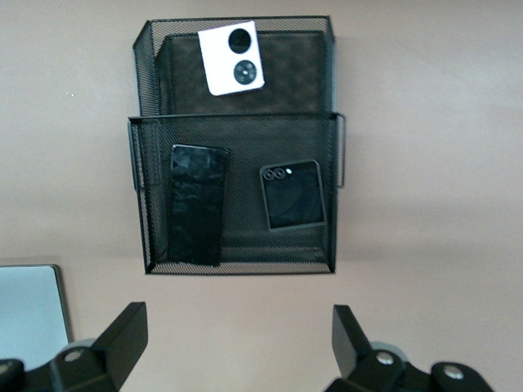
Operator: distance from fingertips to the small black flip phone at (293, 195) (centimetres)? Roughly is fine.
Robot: About 24 cm straight-line.
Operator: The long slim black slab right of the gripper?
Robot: Nope
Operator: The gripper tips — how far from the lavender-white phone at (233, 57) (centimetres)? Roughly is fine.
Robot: 36 cm away.
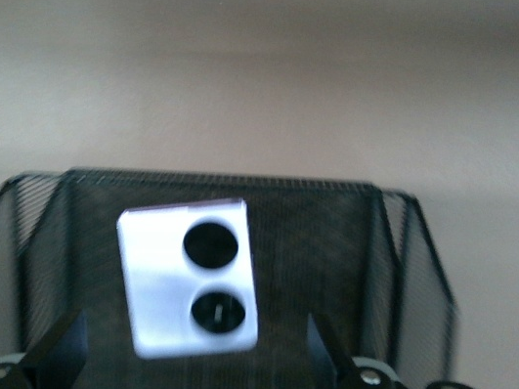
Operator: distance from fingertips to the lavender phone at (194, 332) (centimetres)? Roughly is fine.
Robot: About 6 cm straight-line.
